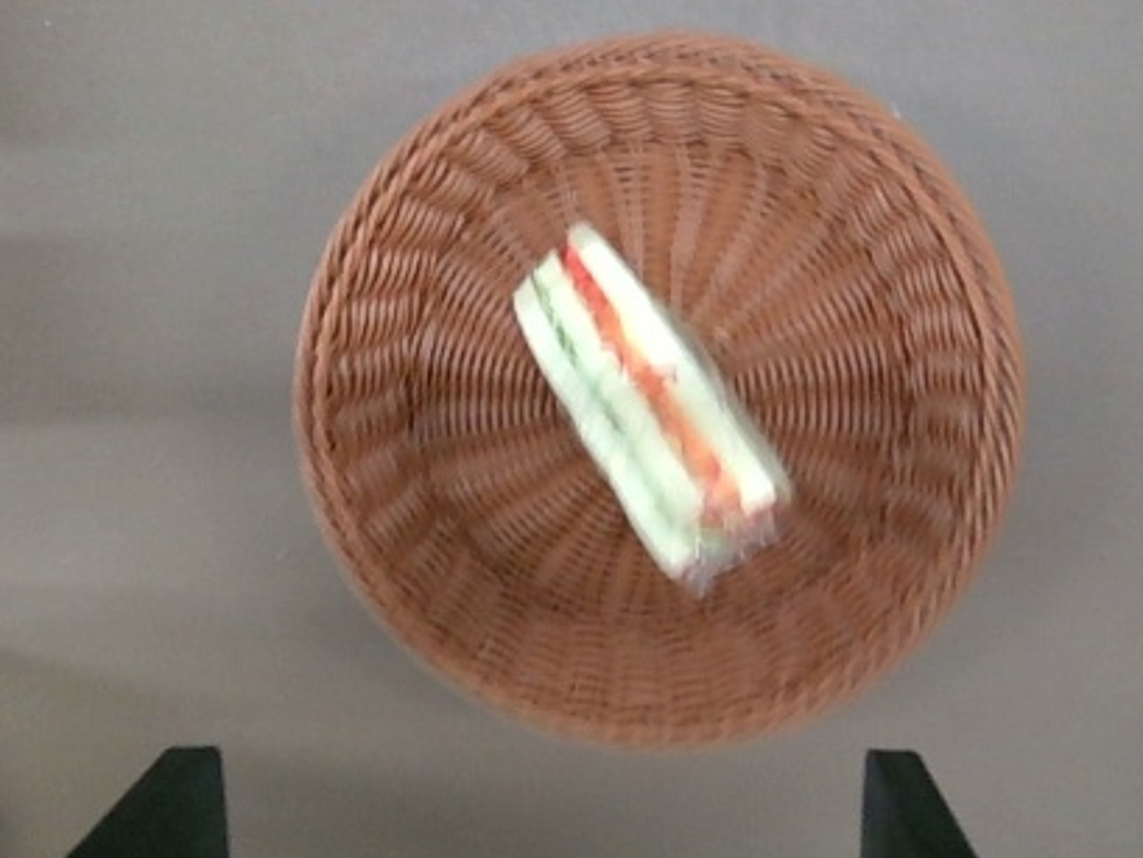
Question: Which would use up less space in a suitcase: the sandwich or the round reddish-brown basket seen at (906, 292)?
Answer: The sandwich.

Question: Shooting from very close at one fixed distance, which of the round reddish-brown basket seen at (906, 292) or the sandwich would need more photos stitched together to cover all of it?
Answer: The round reddish-brown basket.

